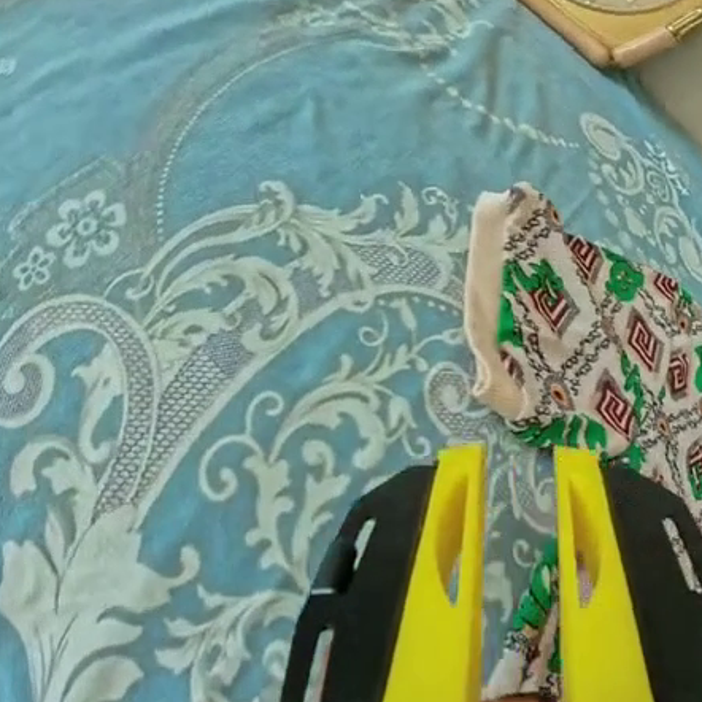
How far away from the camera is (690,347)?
1.059ft

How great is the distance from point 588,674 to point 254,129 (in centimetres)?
29.0

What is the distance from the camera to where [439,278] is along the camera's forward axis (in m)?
0.25

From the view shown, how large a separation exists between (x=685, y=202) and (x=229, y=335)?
56.7 cm

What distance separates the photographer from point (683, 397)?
0.30 m

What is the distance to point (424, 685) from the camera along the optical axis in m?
0.06

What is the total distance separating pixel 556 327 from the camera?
10.71 inches

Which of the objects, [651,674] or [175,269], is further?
[175,269]

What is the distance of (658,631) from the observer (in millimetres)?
51

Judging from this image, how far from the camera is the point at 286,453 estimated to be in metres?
0.18

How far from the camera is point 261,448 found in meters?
0.18

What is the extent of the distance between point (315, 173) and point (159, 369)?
5.42 inches

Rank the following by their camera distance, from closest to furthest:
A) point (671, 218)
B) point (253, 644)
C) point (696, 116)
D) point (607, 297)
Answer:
1. point (253, 644)
2. point (607, 297)
3. point (671, 218)
4. point (696, 116)

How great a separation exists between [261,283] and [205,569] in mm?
123

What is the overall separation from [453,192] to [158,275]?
7.37 inches

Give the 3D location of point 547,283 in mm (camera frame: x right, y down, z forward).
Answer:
(125, -49, 279)

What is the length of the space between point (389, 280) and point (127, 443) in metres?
0.15

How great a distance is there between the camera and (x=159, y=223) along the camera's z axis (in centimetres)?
21.2

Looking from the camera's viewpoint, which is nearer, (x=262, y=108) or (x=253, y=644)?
(x=253, y=644)

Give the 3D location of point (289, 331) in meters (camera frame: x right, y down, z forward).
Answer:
(-0.028, -0.009, 0.209)

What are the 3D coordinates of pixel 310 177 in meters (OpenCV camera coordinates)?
(-0.027, -0.097, 0.254)

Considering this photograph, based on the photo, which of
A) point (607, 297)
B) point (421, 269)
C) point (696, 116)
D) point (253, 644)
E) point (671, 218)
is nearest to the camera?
point (253, 644)

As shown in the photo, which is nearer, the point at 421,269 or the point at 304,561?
the point at 304,561
